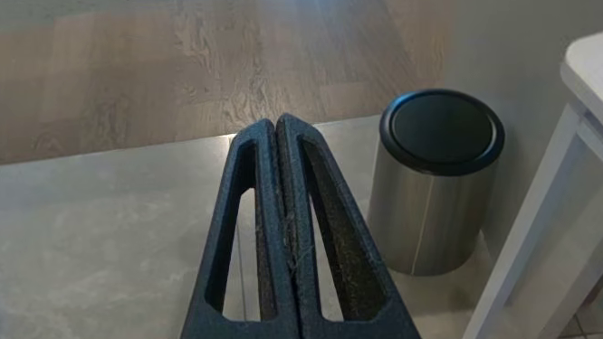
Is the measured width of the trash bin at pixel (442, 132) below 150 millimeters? No.
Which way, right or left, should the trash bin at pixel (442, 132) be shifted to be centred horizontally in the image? Left.
